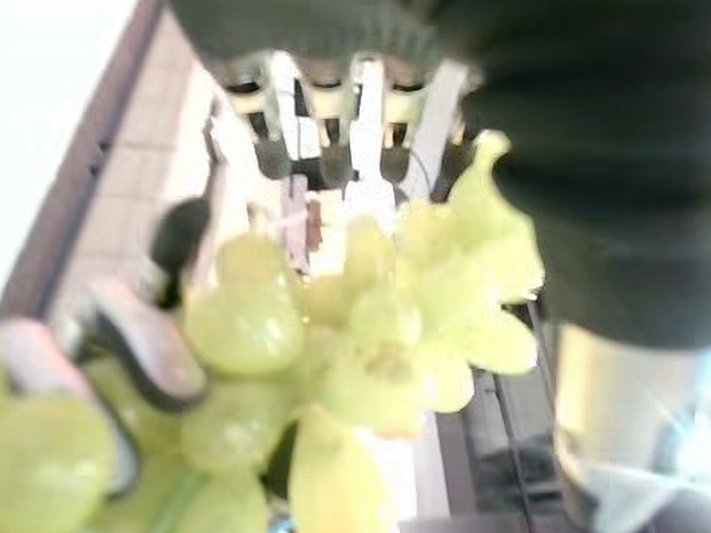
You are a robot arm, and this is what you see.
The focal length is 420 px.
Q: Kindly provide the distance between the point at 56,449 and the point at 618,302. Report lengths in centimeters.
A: ~11.8 centimeters
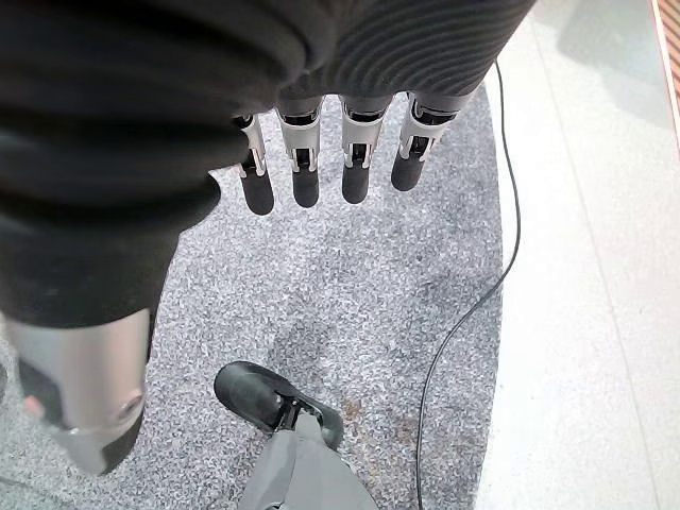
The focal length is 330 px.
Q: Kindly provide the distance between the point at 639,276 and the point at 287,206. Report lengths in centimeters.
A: ~65.7 centimeters
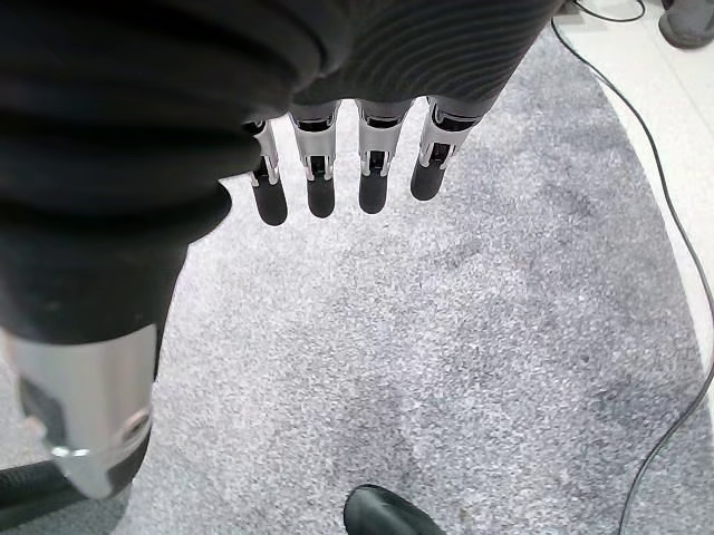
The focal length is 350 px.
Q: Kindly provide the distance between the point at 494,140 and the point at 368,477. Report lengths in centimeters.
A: ~64.9 centimeters
